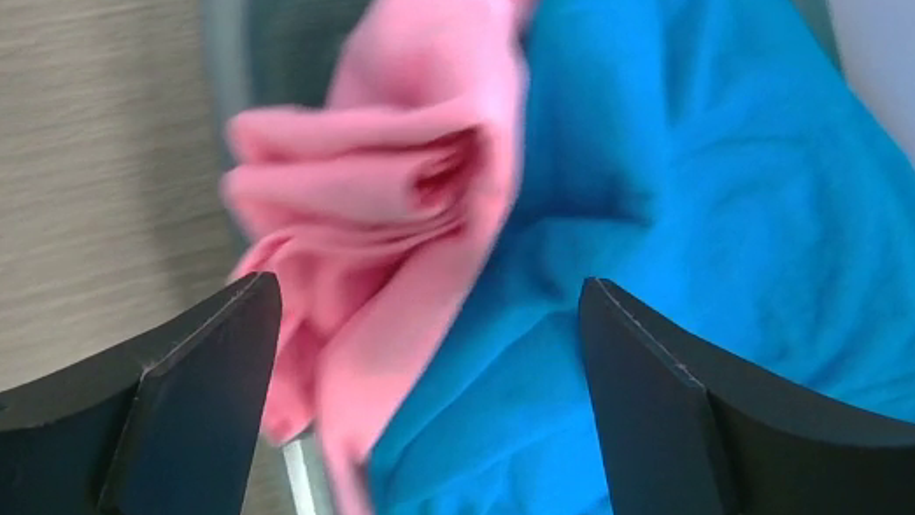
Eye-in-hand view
Query: In the approach direction, what's the distance between the fingertips and the blue t-shirt at (716, 176)? [centimeters] Tell me briefly.
Result: 7.5 cm more.
Query: What side-to-side motion aligns the claw with the light pink t-shirt at (384, 211)? [centimeters] Tell me briefly.
Result: 1.0 cm to the left.
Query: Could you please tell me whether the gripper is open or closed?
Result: The gripper is open.
Query: Verify: TCP axis passes within 4.9 cm of the blue t-shirt at (716, 176). Write 1 for yes and 0 for no.
Result: 0
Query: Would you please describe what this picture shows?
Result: Two dark gripper fingers reach in above rumpled pink and blue fabric, which lies partly over a clear-edged item on a grey-brown, wood-look surface.
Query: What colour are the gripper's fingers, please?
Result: Black or dark grey
